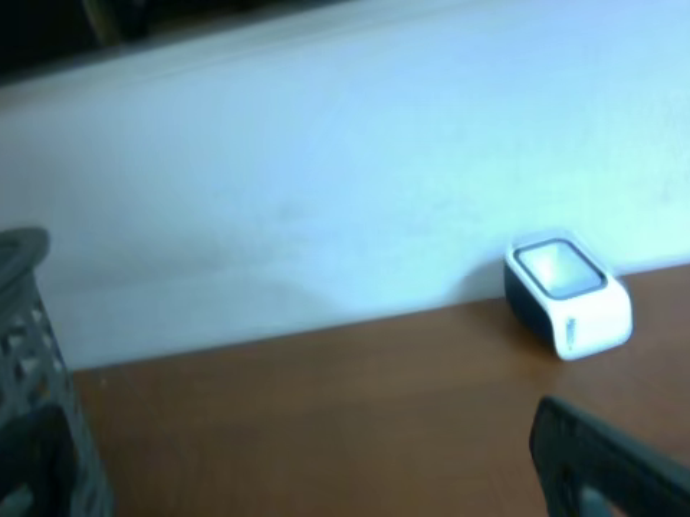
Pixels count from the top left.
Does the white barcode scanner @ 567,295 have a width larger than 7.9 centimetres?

yes

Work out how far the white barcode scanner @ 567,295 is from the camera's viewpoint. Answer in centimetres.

About 49.1 centimetres from the camera.

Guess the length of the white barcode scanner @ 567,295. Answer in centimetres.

Around 15.1 centimetres long.

